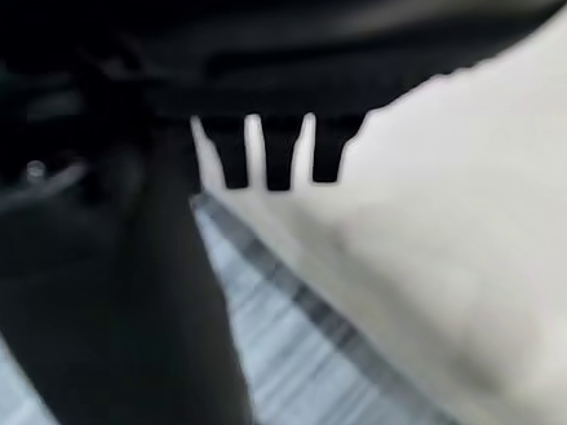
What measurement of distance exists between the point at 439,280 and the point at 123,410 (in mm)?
211

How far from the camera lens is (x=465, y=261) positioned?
23.8cm

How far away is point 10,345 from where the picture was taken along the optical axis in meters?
0.071

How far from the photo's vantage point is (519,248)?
22.3 cm

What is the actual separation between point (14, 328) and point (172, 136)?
0.143ft

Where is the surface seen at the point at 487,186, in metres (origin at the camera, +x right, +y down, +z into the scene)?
(0.120, -0.016, 0.233)

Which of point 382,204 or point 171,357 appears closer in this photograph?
point 171,357

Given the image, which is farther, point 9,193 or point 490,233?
point 490,233

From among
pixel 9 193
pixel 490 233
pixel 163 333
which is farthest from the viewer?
pixel 490 233

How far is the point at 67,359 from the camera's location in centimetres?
7.3

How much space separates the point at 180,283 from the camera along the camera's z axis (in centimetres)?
7.7

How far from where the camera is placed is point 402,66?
6.0cm

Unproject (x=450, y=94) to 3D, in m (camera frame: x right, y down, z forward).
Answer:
(0.111, -0.079, 0.260)

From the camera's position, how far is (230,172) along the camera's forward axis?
0.416ft

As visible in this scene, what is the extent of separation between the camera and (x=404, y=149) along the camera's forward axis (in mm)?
252

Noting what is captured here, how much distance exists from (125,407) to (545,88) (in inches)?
11.51

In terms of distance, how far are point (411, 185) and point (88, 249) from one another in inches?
8.62

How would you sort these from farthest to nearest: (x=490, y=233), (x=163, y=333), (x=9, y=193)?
(x=490, y=233)
(x=163, y=333)
(x=9, y=193)

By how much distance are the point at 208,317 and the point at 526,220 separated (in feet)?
0.678

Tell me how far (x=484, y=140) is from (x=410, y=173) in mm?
49

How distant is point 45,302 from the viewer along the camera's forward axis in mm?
66

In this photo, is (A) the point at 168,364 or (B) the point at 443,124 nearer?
(A) the point at 168,364

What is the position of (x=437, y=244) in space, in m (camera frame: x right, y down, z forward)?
(0.095, 0.020, 0.246)
